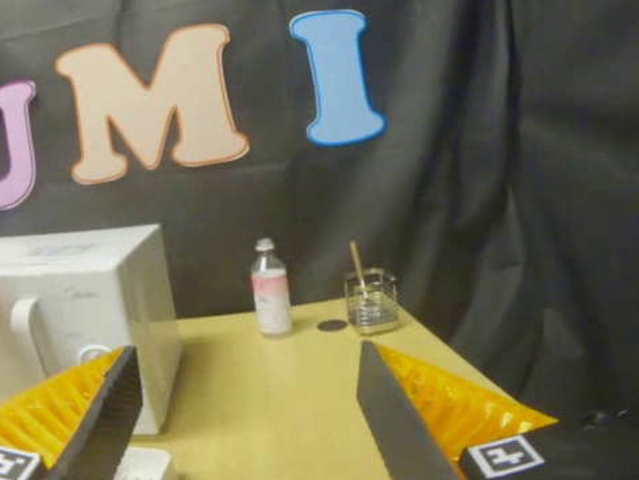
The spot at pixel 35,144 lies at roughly 74.5 centimeters from the camera.
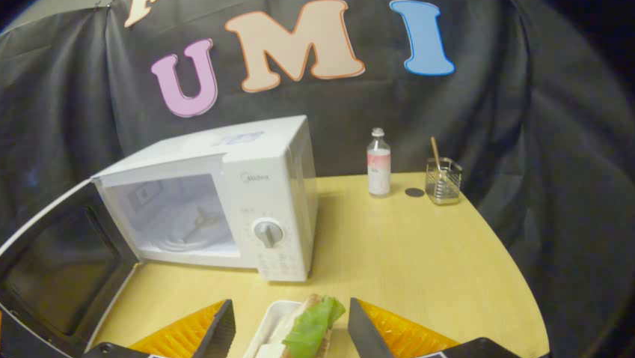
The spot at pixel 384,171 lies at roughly 60.7 centimeters from the camera.
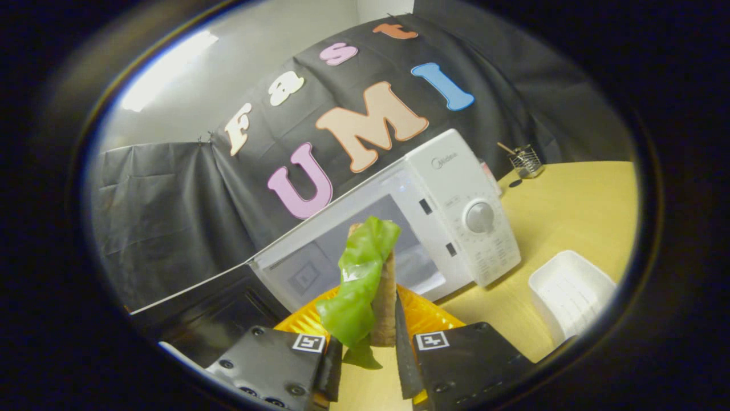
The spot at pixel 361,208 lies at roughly 23.7 centimeters from the camera.
